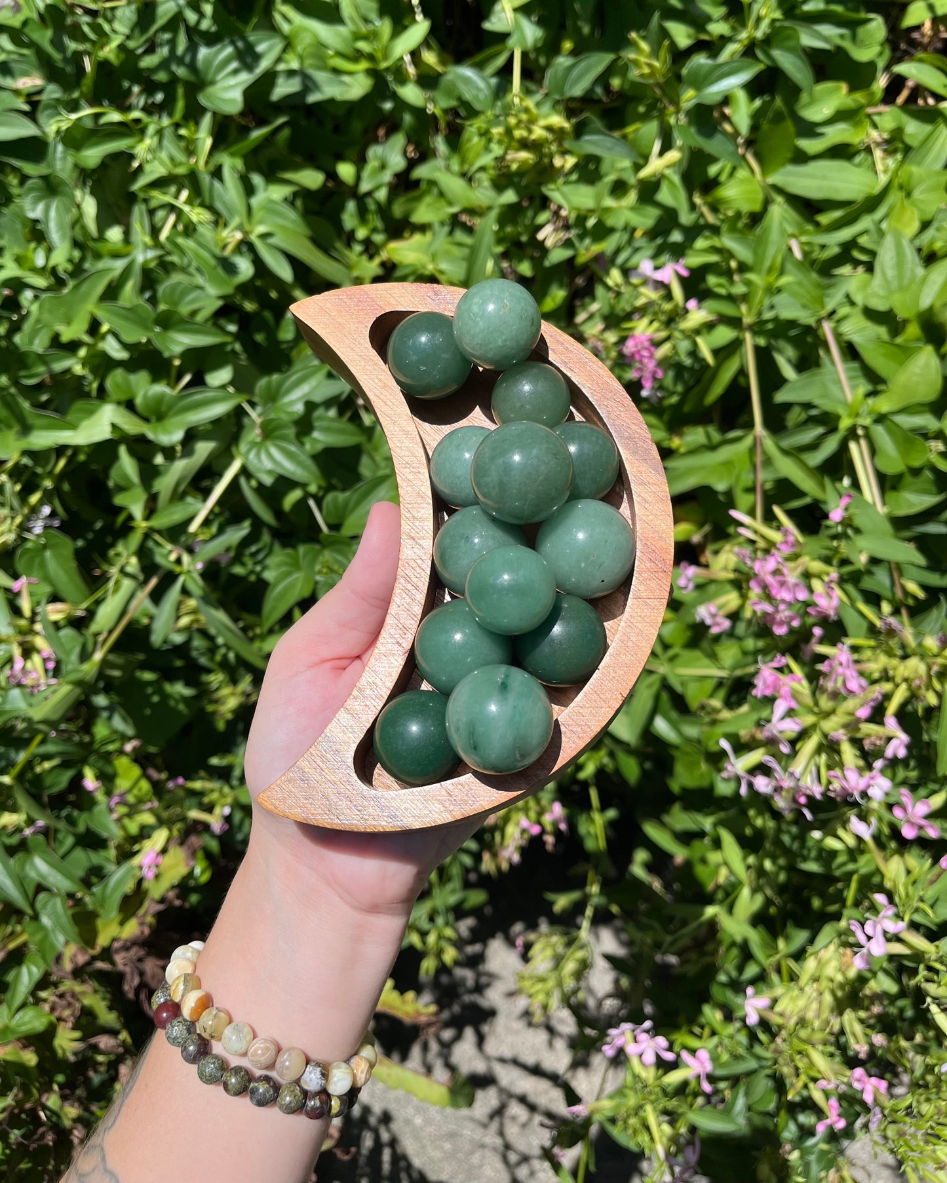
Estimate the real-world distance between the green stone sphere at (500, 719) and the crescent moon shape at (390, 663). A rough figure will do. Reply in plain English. Best guess: 4 centimetres.
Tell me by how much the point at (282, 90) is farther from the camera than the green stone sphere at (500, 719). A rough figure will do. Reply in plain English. About 11 centimetres.
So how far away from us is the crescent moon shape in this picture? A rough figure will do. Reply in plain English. 29 centimetres.
